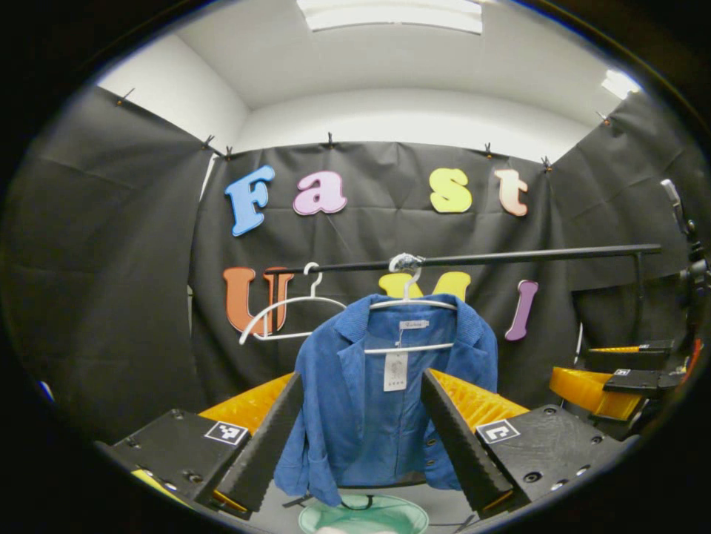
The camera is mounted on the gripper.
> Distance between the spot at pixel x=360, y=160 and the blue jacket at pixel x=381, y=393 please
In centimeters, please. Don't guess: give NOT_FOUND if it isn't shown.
93.7 centimetres
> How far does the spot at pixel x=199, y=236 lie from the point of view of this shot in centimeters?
83.1 centimetres
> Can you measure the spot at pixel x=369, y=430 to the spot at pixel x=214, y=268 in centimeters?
84.5 centimetres
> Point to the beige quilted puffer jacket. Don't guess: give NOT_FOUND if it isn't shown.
NOT_FOUND
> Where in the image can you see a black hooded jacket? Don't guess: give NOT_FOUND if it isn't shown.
NOT_FOUND
